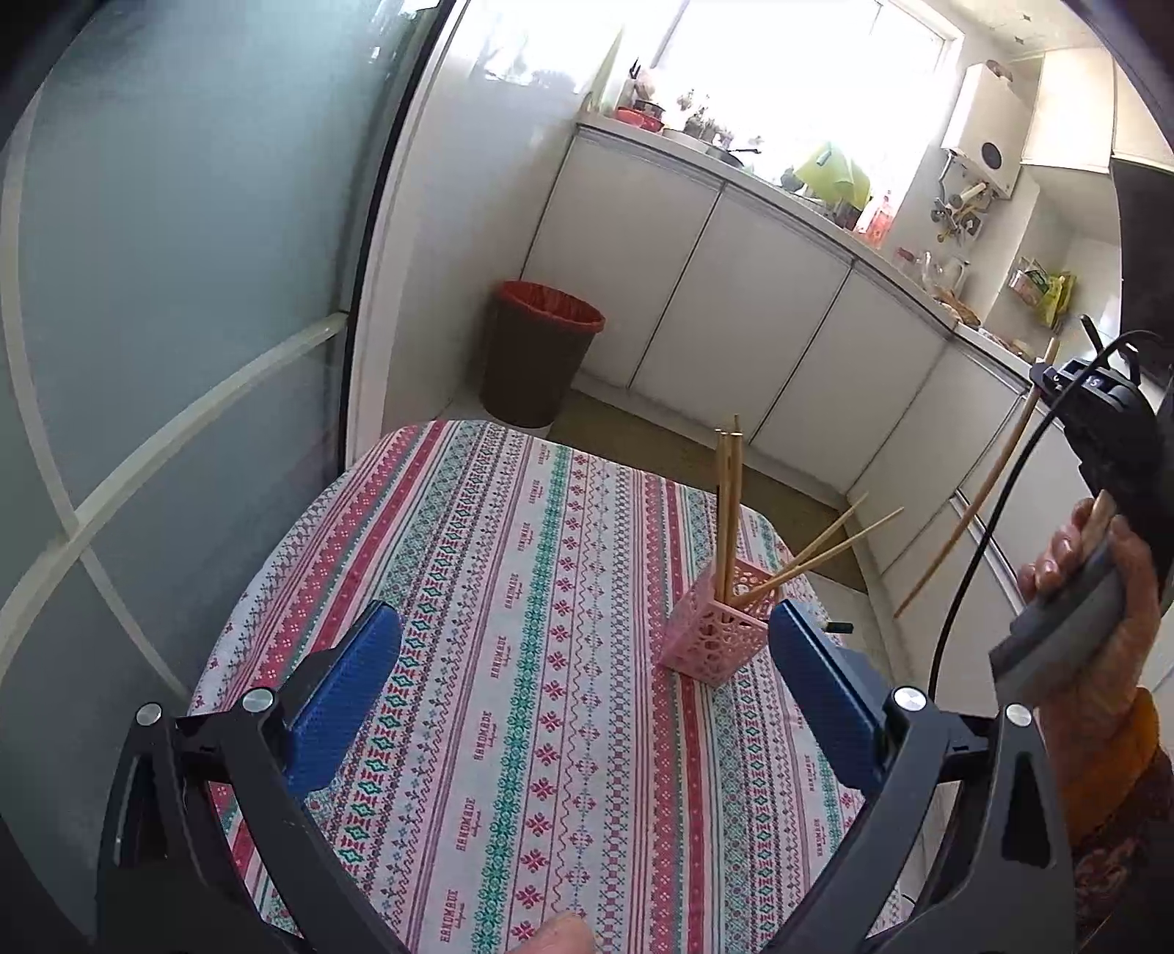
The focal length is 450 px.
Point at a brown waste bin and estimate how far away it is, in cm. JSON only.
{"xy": [540, 336], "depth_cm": 93.8}
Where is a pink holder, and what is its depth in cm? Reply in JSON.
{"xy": [711, 641], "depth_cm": 35.6}
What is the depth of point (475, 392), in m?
1.127
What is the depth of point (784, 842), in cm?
26.9
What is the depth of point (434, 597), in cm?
36.1
